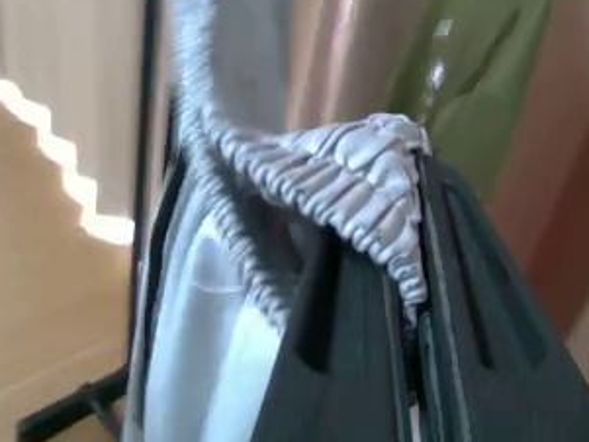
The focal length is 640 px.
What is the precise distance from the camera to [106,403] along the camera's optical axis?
1.067 meters

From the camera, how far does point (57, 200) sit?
1.408m

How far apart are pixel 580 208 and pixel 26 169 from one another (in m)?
1.251

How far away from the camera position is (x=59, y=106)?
1.335 m

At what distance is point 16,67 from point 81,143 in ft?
0.890

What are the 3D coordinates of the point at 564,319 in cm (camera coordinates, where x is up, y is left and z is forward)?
(-10.4, -28.3, 64.1)

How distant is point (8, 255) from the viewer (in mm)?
1283

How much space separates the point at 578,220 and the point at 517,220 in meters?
0.071

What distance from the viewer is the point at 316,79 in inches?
30.50

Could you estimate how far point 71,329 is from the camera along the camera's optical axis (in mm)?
1161

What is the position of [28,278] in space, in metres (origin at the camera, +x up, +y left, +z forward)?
(-0.108, 0.498, 1.243)

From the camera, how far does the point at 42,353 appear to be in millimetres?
1123

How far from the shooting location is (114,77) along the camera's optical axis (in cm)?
111.5

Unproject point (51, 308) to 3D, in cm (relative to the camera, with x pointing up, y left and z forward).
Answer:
(-15.8, 43.7, 119.6)

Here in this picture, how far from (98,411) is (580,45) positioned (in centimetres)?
89.3

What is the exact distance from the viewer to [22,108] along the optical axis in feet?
4.901

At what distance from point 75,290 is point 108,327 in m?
0.116
